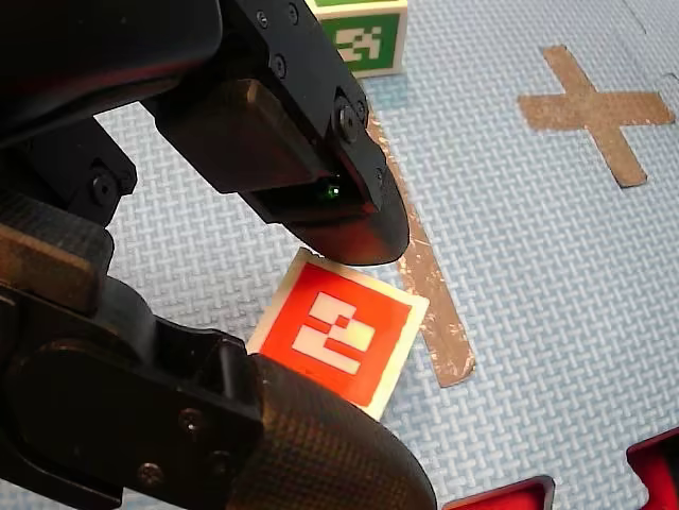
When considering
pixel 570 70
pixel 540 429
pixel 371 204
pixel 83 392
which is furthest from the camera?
pixel 570 70

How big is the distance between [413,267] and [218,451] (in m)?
0.128

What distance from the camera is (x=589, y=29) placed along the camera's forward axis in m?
0.254

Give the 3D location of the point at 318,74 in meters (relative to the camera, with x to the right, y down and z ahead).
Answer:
(0.004, -0.037, 0.120)

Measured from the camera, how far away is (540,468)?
17.6 cm

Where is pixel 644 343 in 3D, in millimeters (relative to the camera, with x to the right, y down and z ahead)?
(103, 16, 191)

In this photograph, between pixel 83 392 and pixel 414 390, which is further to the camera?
pixel 414 390

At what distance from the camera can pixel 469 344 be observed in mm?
190

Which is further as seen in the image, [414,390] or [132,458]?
[414,390]

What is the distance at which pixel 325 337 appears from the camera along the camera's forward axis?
0.517 feet

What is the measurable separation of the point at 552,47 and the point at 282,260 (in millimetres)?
140

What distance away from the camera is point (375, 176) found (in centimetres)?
13.6

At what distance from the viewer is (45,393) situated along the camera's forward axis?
0.079m

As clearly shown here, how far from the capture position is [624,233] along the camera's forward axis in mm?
208

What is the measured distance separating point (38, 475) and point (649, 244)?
195 mm

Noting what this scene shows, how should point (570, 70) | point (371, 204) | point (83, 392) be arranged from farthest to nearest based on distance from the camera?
1. point (570, 70)
2. point (371, 204)
3. point (83, 392)

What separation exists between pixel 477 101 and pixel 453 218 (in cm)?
5.0

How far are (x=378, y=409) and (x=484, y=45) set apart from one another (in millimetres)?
157

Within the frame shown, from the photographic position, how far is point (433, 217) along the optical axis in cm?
20.9

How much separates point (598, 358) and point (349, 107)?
11.1 cm

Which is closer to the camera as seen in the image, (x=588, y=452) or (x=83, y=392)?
(x=83, y=392)

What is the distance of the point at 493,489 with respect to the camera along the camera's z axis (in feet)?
0.572

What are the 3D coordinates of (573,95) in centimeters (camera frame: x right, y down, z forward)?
(9.9, -7.0, 23.5)
